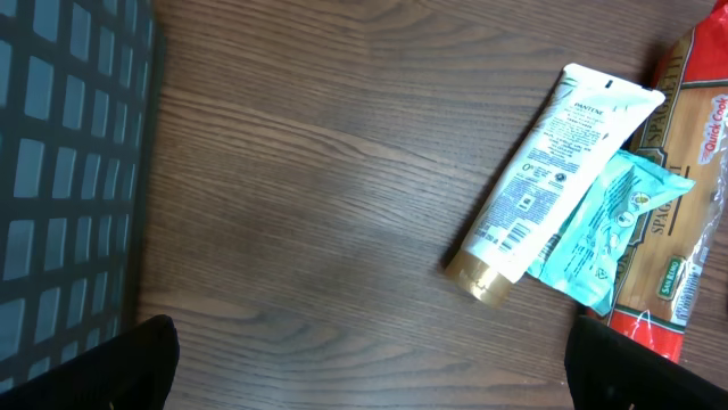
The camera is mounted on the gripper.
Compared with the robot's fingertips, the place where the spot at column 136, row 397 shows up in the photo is lower.
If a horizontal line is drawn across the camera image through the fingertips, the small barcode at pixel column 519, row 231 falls above it.
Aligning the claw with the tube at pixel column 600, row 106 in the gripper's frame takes 7.3 inches to the right and 0.6 inches up.
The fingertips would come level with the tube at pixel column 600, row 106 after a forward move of 8.8 inches.
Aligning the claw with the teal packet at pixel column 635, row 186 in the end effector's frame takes 8.1 inches to the right and 1.4 inches down.
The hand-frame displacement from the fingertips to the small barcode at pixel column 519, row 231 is 4.5 inches to the right, 2.5 inches down and 6.5 inches forward.
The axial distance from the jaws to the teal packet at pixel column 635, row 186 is 7.3 inches.
